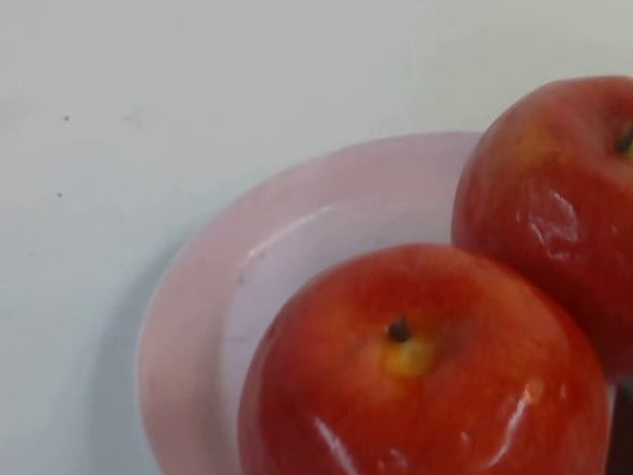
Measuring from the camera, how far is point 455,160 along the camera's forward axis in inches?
12.84

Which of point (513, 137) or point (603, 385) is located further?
point (513, 137)

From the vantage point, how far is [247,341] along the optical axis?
0.285m

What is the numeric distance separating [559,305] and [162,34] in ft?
0.925

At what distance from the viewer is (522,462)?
171 millimetres

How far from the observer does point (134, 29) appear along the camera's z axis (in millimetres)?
448

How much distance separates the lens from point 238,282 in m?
0.301

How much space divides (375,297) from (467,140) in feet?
0.487

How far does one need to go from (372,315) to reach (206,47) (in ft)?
0.879

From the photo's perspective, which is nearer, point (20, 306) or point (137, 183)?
point (20, 306)

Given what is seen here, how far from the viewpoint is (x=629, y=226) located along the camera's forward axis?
0.692 ft

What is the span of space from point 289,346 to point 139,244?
0.503ft

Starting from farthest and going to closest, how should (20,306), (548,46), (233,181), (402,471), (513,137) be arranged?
(548,46) > (233,181) > (20,306) > (513,137) > (402,471)

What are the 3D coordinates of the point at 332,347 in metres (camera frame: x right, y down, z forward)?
(0.003, 0.022, 0.184)

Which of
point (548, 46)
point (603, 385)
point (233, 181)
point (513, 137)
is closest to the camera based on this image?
point (603, 385)

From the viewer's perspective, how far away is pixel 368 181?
0.326 meters

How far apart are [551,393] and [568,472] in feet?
0.051

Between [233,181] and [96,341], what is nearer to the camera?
[96,341]

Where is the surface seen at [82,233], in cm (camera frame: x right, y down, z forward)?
(-8.5, -0.1, 33.8)

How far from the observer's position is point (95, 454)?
264mm

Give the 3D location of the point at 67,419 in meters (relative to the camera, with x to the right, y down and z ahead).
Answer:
(-0.074, 0.054, 0.274)

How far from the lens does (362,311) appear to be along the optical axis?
18.9 cm
